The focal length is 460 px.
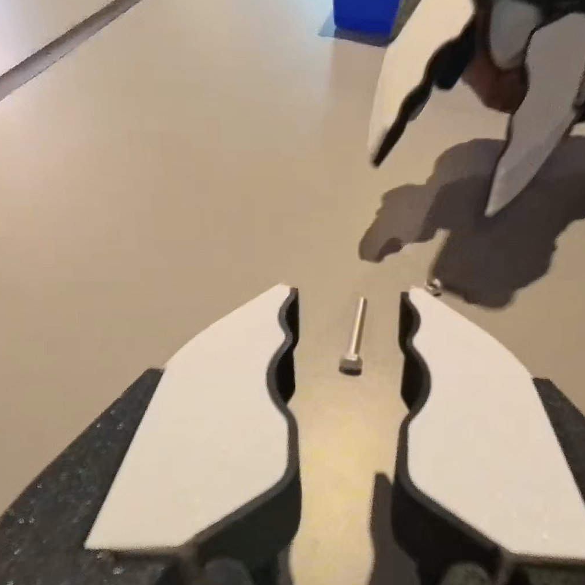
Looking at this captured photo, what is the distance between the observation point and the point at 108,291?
266mm

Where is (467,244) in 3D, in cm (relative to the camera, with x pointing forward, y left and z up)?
(27.8, -11.2, 2.8)

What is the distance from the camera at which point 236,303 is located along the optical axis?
0.840 feet

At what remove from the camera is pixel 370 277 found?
0.866ft

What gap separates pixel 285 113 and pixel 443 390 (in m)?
0.340

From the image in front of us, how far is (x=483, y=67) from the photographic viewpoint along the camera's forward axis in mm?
263

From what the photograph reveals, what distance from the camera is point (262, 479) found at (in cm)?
7.0

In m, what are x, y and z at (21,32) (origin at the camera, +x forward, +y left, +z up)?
(0.485, 0.239, 0.234)

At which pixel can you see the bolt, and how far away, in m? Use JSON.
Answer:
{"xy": [355, 331], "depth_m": 0.232}

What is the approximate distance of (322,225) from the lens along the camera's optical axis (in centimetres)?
29.5

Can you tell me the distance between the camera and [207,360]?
0.323 feet

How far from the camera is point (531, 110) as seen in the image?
20.4 cm

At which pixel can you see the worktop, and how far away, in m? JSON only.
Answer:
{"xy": [98, 193], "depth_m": 0.322}
